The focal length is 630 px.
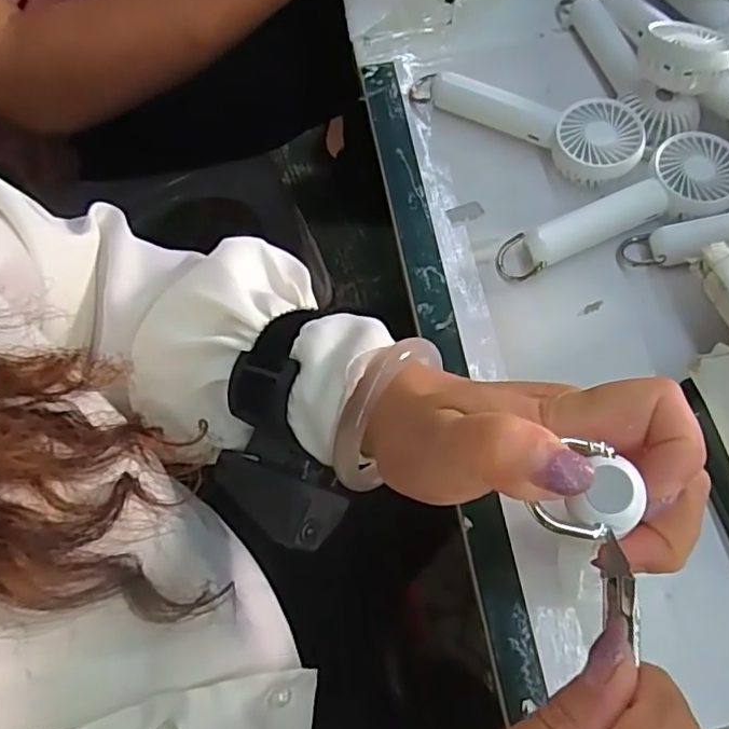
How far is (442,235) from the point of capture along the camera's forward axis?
0.395m

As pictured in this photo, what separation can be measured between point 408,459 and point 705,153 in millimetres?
301

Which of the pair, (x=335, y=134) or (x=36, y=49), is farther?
(x=335, y=134)

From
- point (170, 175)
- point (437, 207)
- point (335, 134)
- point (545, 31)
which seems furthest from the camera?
point (335, 134)

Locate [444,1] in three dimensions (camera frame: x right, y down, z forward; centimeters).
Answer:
(6.5, -28.9, 48.0)

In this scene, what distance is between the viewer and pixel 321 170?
4.417ft

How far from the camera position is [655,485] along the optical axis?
0.594 feet

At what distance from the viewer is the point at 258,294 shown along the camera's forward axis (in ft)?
1.003

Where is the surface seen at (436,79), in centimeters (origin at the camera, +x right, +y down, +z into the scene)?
(5.2, -20.1, 42.8)

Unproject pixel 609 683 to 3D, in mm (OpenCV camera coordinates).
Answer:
(65, 83, 160)

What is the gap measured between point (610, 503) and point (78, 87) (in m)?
0.502

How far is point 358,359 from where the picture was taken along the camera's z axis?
0.833 ft

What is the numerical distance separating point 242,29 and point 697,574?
1.637 feet

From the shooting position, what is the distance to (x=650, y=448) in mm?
186

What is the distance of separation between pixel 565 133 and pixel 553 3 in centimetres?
15.8

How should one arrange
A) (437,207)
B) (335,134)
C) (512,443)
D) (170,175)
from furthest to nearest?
(335,134)
(170,175)
(437,207)
(512,443)

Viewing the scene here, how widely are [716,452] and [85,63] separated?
0.506 m

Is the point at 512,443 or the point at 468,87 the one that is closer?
the point at 512,443

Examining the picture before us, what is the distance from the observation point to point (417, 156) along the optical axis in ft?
1.382

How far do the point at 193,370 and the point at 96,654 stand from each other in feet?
0.400

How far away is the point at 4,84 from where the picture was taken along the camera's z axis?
49.5cm

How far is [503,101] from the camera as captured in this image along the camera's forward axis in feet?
1.334

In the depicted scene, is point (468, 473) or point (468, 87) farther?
point (468, 87)
